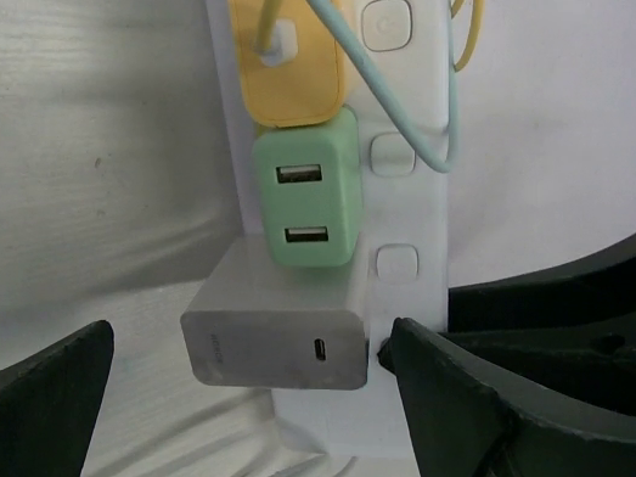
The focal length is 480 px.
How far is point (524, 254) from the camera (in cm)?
36.9
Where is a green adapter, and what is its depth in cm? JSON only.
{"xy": [309, 200], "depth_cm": 12.9}
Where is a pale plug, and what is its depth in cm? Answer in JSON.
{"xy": [277, 336], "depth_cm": 13.5}
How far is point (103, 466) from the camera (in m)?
0.198
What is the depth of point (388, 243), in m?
0.171
